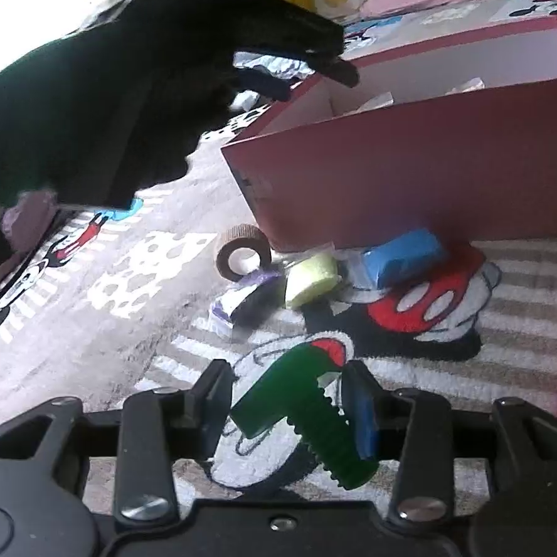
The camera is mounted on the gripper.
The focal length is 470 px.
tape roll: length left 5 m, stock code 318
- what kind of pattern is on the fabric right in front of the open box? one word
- Stripes
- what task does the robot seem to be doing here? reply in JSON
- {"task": "pick up the green toy bolt"}
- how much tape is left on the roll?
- There are 5 m of tape left on the roll.
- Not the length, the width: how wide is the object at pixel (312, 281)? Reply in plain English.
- Width-wise, the object at pixel (312, 281) comes in at 4.2 centimeters.
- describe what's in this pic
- A black gripper is closing around a green toy bolt on a cartoon-print fabric, with a roll of tape, some small wrapped items and an open reddish box behind it.
